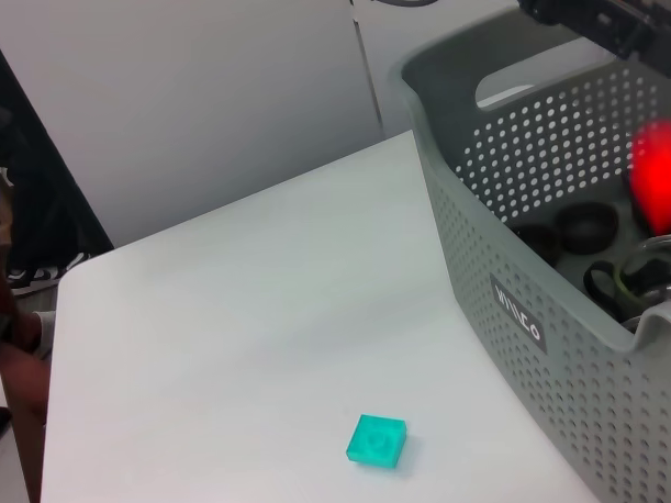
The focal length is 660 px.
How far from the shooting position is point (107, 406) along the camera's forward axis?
1.774ft

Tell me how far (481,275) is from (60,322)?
1.476 feet

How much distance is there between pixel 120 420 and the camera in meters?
0.52

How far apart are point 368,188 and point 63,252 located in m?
1.90

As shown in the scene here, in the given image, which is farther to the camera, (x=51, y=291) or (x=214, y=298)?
(x=51, y=291)

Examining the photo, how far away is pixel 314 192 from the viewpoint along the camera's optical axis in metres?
0.72

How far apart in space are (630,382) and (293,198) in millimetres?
499

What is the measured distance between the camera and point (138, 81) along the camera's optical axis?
0.77m

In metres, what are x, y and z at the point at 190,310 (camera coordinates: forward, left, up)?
(0.614, 0.134, -0.054)

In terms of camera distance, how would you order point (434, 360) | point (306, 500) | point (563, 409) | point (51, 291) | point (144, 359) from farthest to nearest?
point (51, 291) → point (144, 359) → point (434, 360) → point (306, 500) → point (563, 409)

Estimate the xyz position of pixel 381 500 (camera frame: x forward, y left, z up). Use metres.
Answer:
(0.402, -0.028, -0.150)

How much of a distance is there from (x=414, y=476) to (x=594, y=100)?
0.31 meters

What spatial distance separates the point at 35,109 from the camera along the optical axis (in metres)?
0.77

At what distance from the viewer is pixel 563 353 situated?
315 mm

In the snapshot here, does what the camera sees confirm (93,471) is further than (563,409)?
Yes

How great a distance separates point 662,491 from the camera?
282mm

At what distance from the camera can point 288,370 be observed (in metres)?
0.51

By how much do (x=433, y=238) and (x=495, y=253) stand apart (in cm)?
25.3

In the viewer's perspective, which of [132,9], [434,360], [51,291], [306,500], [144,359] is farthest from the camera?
[51,291]

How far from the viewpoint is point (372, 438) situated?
0.43 meters

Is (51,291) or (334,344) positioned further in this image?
(51,291)

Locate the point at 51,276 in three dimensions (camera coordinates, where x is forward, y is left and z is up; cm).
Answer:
(222.7, 94.3, -8.2)

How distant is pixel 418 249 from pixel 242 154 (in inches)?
13.40
